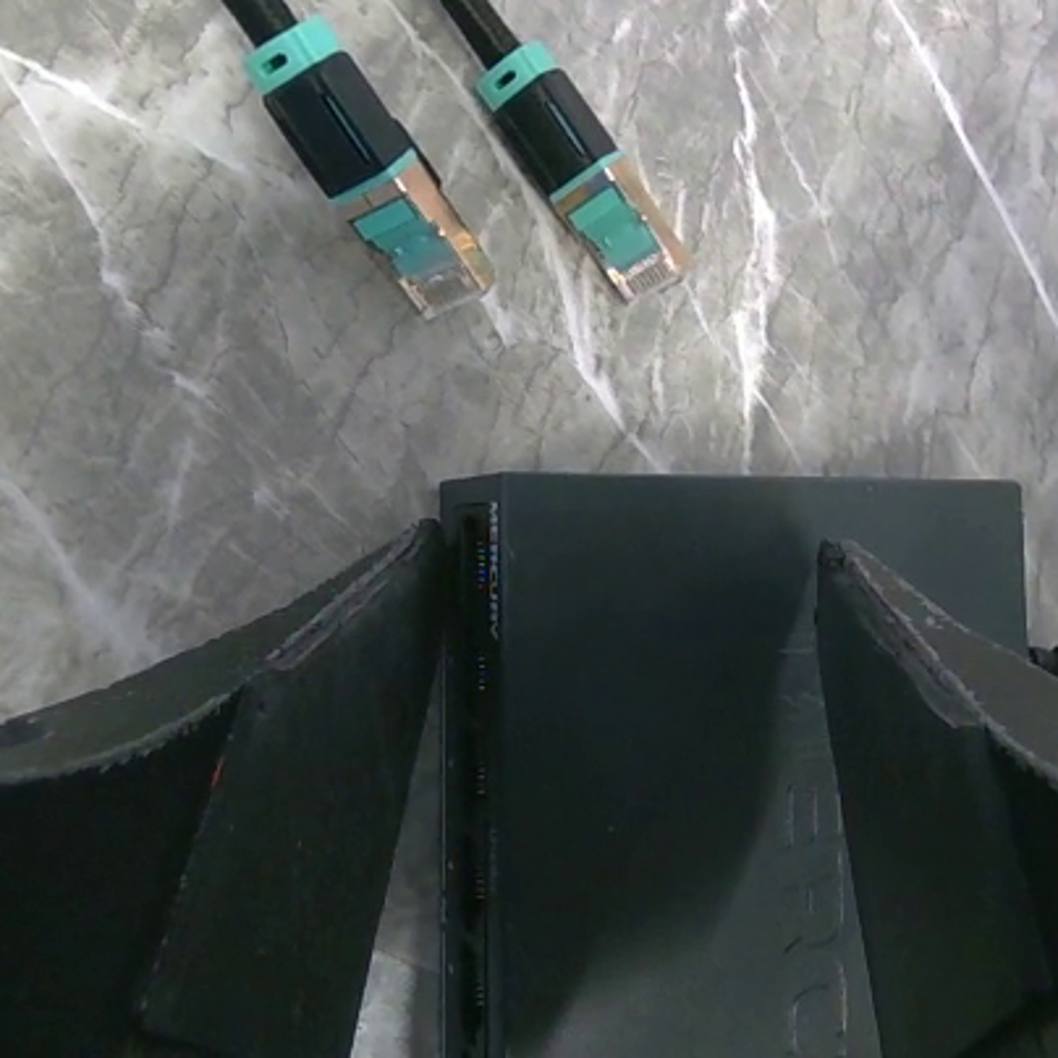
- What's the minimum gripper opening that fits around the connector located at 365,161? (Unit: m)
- Close to 0.014 metres.
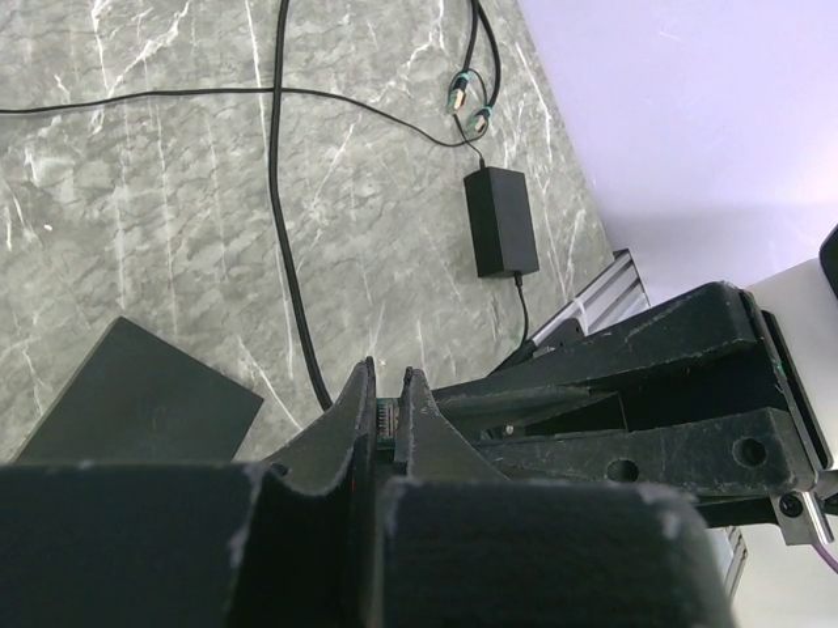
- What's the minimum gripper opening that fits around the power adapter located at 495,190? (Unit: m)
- Close to 0.064 metres.
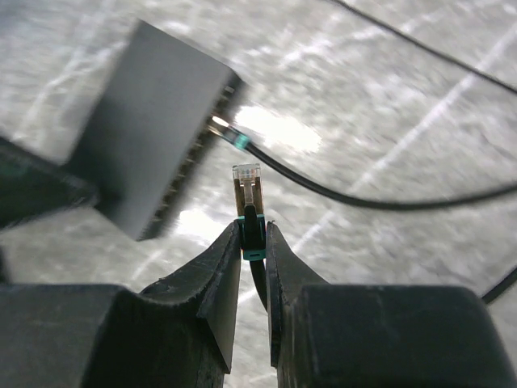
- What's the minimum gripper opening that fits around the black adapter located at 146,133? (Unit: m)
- Close to 0.100 metres.
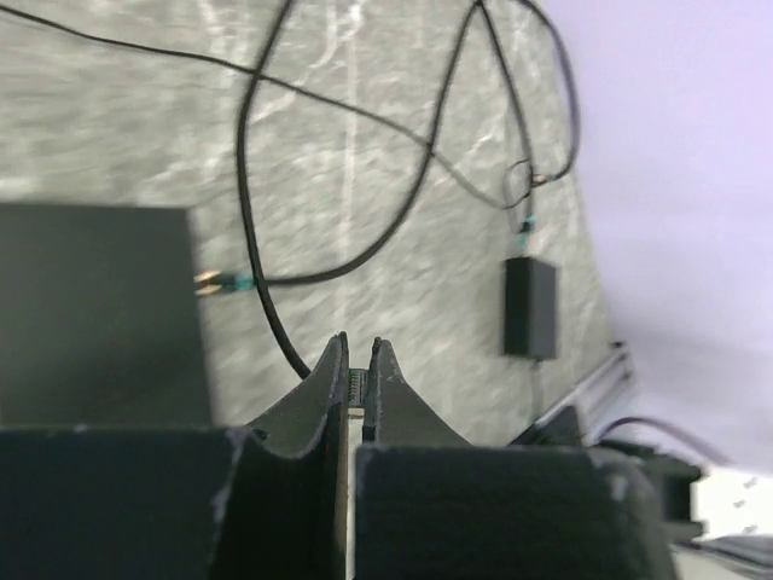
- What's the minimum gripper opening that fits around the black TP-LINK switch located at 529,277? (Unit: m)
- Close to 0.059 metres.
